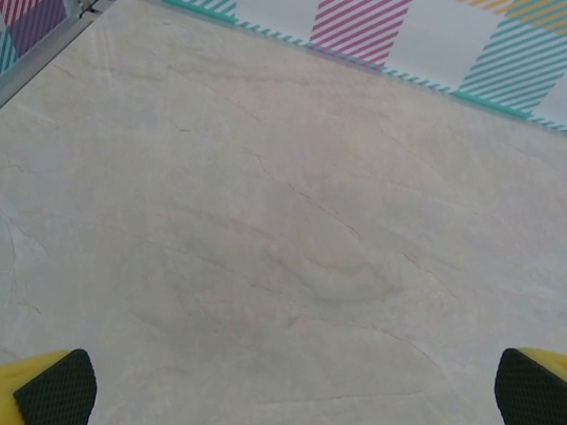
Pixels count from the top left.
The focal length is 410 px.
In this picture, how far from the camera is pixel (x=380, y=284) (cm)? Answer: ~29cm
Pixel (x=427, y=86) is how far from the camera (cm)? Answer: ~46cm
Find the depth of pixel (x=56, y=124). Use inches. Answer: ~13in
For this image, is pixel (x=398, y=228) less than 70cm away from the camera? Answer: Yes
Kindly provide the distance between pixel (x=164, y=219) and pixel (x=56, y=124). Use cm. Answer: ~12cm
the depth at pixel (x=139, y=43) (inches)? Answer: ~15in
